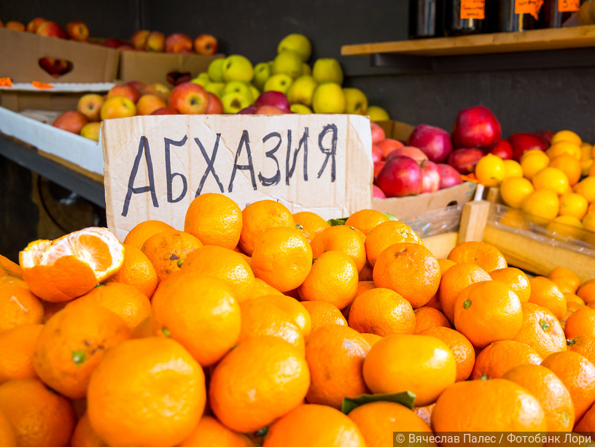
direct distance the surface at (338, 266)–the red apple @ (476, 129) - 54 centimetres
estimated depth of the peeled tangerine @ (71, 263) - 40 centimetres
the red apple @ (476, 129) observed depth - 92 centimetres
the green leaf on tangerine @ (378, 397) camera depth - 39 centimetres
depth to the surface at (539, 3) - 80 centimetres
foreground pick, the surface at (20, 39) vs the surface at (338, 266) - the surface at (338, 266)
the green leaf on tangerine @ (378, 397) / the peeled tangerine @ (71, 263) distance - 22 centimetres
estimated depth of the surface at (510, 234) - 79 centimetres
